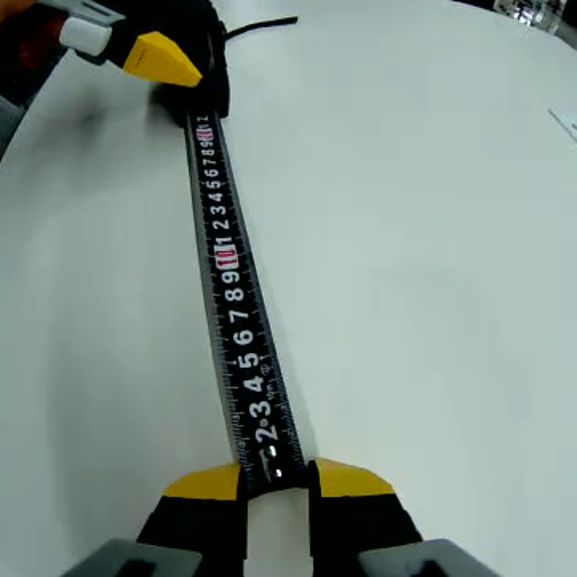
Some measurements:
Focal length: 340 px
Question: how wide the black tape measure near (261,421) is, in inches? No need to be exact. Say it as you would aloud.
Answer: One inch

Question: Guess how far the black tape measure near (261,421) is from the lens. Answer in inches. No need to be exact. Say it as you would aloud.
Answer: Five inches

